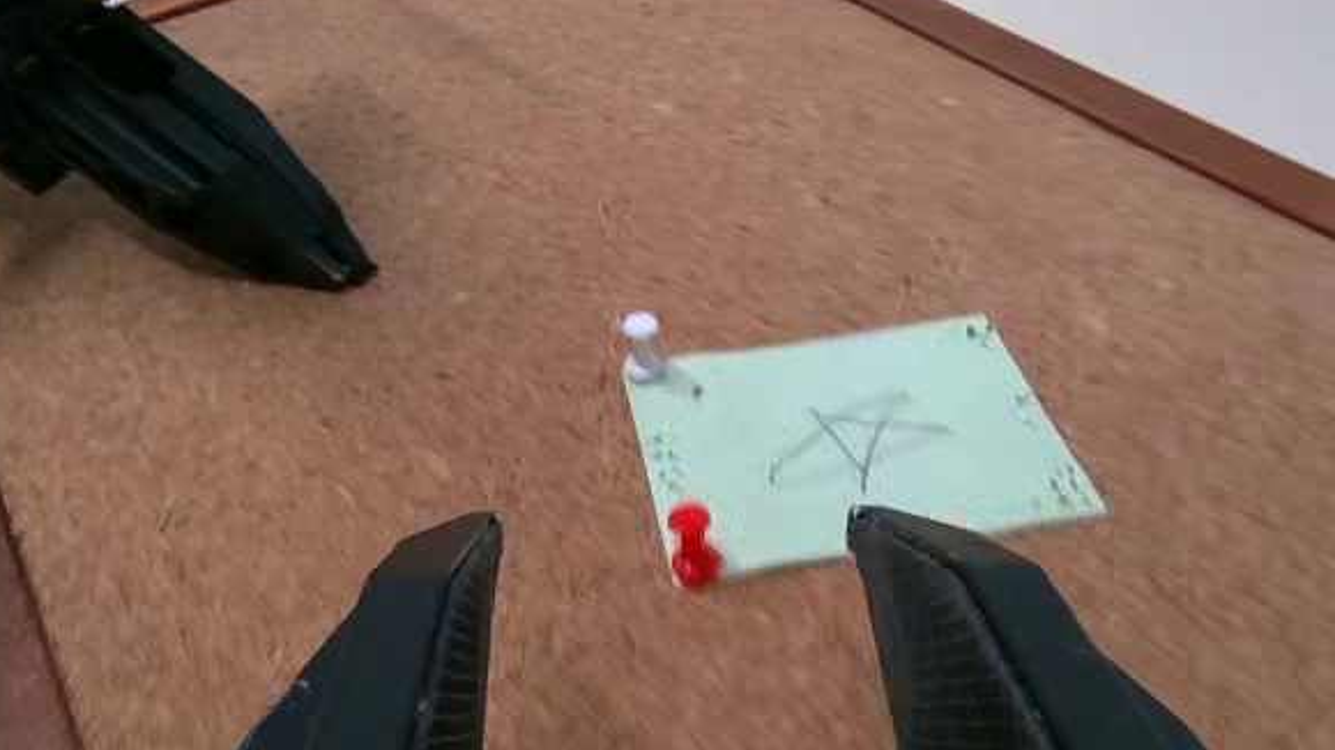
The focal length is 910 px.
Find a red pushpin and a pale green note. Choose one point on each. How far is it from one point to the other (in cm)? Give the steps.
Red pushpin: pixel (691, 548), depth ≈ 15.2 cm
Pale green note: pixel (864, 447), depth ≈ 16.8 cm
Offset in the image plane ≈ 3.8 cm
Depth offset = 16.8 - 15.2 = 1.6 cm
Distance = √(offset in the image plane² + depth offset²) = √(3.8² + 1.6²) = 4.1 cm
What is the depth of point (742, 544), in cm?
15.5
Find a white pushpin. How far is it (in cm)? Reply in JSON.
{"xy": [643, 346], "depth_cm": 17.1}
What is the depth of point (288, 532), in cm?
16.1
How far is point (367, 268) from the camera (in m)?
0.203
